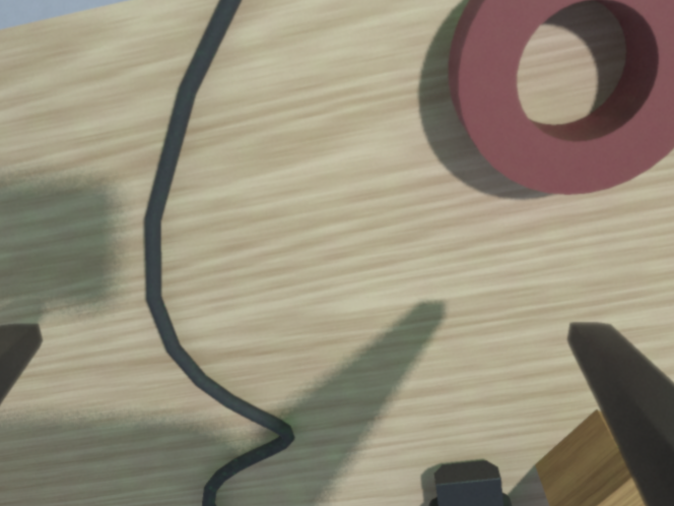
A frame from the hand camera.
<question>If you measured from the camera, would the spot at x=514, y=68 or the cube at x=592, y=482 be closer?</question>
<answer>The spot at x=514, y=68, I think.</answer>
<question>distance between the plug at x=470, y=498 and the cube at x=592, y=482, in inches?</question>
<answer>My estimate is 1.6 inches.</answer>
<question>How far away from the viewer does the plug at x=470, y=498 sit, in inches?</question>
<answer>Roughly 8.2 inches from the viewpoint.</answer>
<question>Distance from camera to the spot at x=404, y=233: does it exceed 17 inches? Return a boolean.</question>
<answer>False</answer>
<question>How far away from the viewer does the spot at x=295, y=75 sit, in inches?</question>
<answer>About 6.4 inches.</answer>
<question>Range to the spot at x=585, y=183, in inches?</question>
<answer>I'd say 6.0 inches.</answer>
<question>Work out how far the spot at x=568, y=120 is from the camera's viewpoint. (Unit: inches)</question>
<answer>Roughly 6.5 inches from the viewpoint.</answer>
